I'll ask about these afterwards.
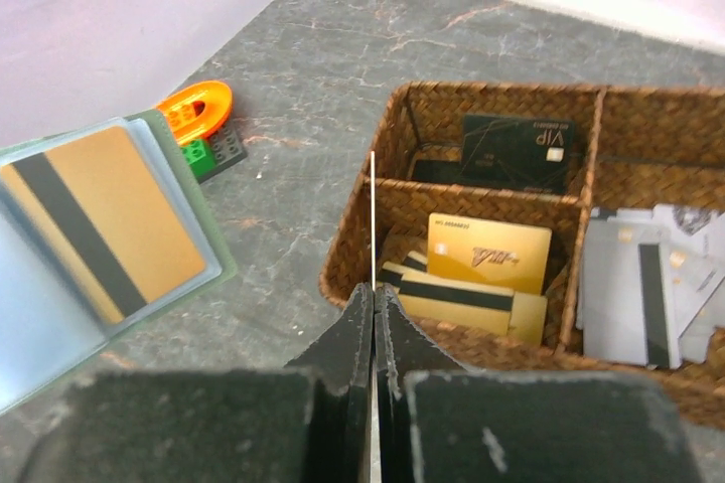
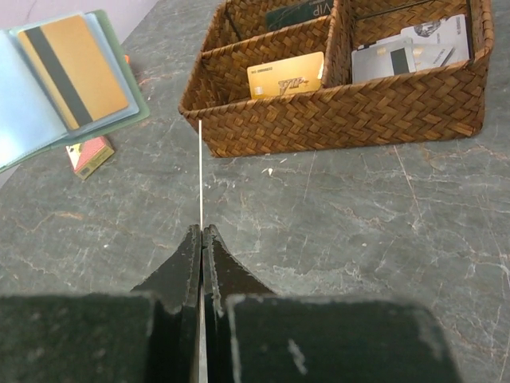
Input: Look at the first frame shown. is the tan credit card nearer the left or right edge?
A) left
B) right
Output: B)
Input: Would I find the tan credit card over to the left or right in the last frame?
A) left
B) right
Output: A)
